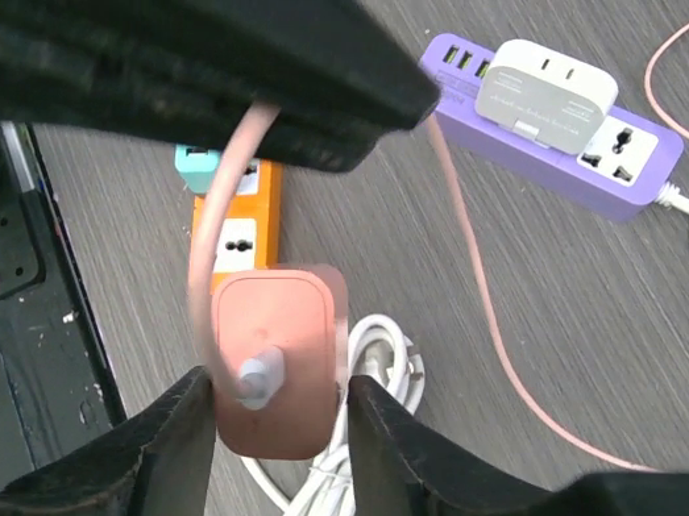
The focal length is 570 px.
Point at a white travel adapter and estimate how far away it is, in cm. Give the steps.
Position in the image: (547, 86)
Edge pixels: (485, 73), (603, 120)
Size in pixels = sqrt((603 - 485)^2 + (120 - 73)^2) = 127 px
Real size: about 6.3 cm
Distance from the camera = focal length * real size / size in pixels = 570 * 6.3 / 127 = 28.3 cm
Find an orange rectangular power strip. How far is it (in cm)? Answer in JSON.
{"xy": [237, 237], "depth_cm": 35.1}
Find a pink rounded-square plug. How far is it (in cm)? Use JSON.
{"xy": [297, 329], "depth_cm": 12.2}
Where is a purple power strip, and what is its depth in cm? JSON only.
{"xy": [639, 163], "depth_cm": 31.8}
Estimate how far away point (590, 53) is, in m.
0.36
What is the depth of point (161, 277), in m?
0.39
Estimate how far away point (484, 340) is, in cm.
34.8
